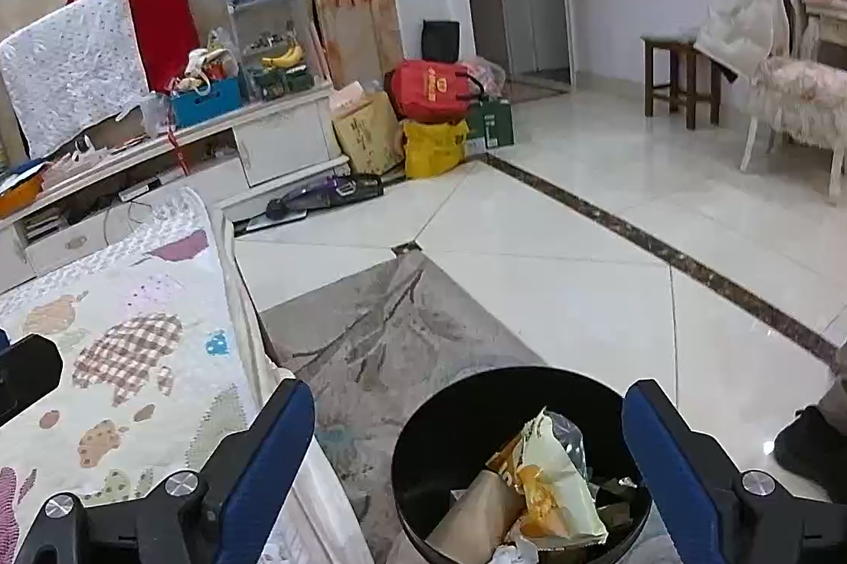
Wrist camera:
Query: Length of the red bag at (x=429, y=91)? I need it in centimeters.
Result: 39.3 centimeters.
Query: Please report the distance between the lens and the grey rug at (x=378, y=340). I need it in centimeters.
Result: 112.2 centimeters.
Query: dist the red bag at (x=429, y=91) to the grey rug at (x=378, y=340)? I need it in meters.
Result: 1.127 meters.
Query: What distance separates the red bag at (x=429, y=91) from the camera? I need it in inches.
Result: 71.7 inches.
